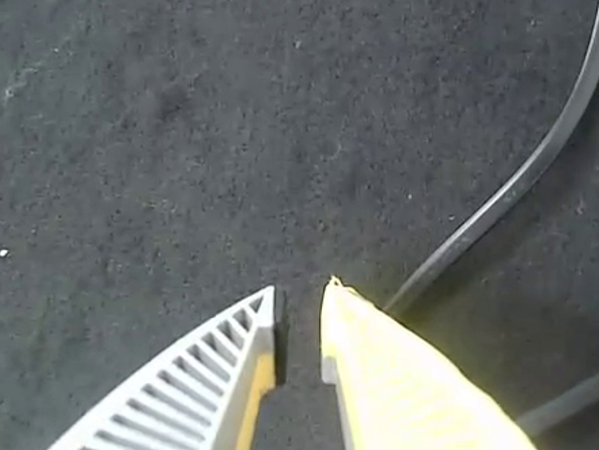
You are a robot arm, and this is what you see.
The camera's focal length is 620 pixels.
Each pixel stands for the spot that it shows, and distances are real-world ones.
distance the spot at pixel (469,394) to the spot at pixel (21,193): 146 mm
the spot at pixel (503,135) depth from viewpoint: 159 mm
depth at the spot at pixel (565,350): 145 mm
